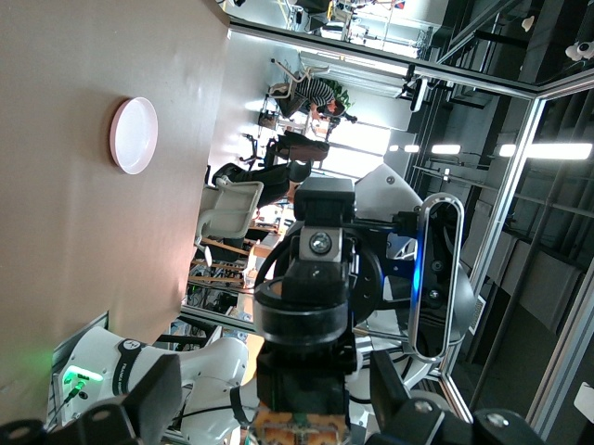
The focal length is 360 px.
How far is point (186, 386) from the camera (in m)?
0.857
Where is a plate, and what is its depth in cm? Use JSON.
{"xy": [133, 134], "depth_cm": 86.2}
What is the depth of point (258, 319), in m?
0.191
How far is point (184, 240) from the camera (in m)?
1.416
